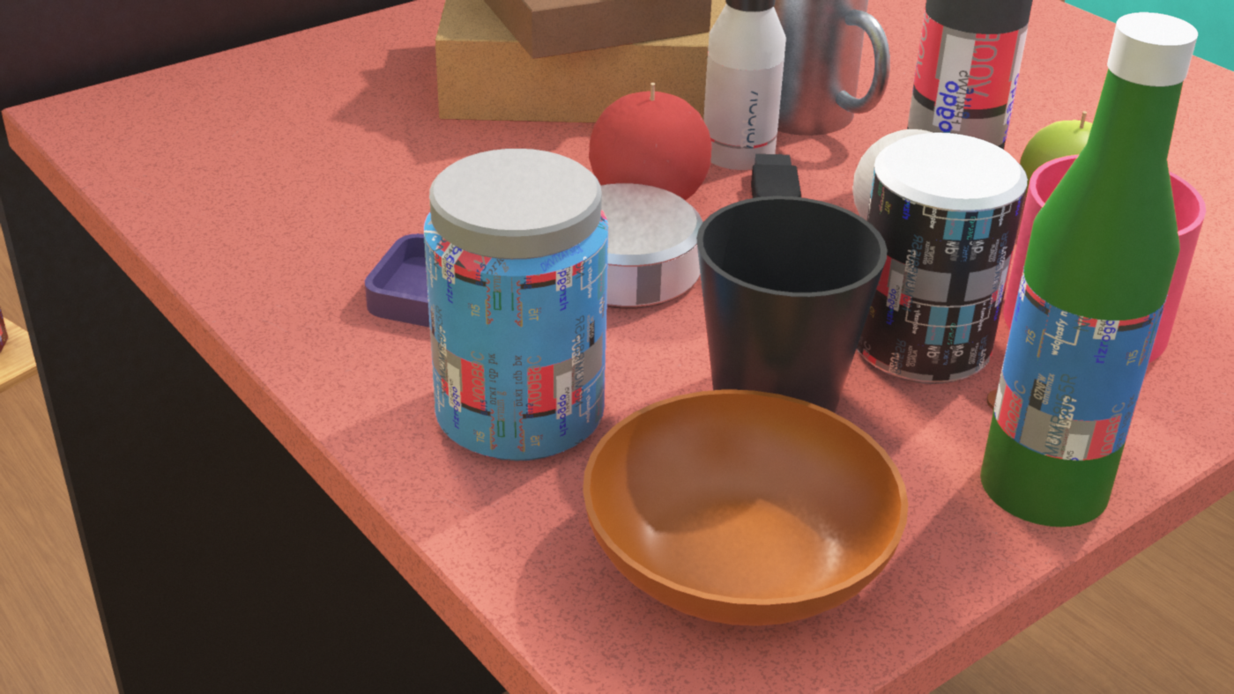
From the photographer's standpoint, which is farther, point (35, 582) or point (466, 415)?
point (35, 582)

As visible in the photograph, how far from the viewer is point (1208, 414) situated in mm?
762

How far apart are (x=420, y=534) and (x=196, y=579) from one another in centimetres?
72.7

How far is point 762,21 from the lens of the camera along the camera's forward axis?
2.981 ft

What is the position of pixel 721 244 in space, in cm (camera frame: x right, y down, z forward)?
(5.1, -5.0, 74.2)

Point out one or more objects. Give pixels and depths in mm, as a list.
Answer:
- bottle (1092, 291): 618 mm
- mug (828, 64): 969 mm

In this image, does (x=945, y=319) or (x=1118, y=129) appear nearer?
(x=1118, y=129)

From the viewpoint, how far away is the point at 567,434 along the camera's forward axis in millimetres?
714

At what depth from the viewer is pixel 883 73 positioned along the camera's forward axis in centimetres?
94.6

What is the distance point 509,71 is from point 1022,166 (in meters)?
0.331

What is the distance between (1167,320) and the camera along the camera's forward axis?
30.93 inches

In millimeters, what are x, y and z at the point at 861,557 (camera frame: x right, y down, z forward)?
(106, 91, 652)

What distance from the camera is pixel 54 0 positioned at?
3.303ft

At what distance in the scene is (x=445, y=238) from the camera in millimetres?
661

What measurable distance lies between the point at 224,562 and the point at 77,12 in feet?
1.740

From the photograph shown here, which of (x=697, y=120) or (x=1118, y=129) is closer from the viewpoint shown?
(x=1118, y=129)

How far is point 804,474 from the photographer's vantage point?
697 millimetres

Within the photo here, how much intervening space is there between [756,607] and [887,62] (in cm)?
46.2
